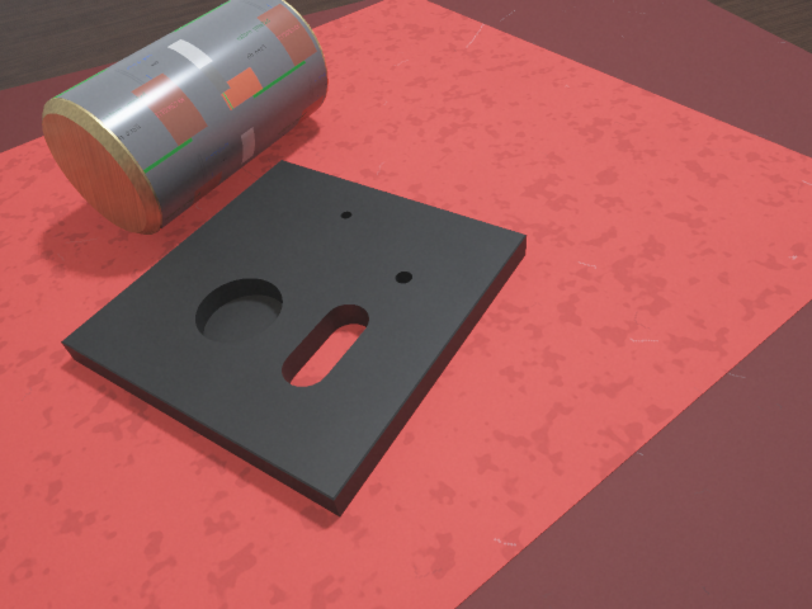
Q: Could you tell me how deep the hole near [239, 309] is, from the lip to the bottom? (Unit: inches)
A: 0.4 inches
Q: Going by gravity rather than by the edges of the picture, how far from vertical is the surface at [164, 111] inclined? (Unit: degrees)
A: 41 deg
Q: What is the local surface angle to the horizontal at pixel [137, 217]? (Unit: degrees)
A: 90 deg
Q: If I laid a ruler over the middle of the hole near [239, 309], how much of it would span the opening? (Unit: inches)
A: 1.3 inches
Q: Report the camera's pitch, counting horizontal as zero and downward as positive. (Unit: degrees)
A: 46 deg
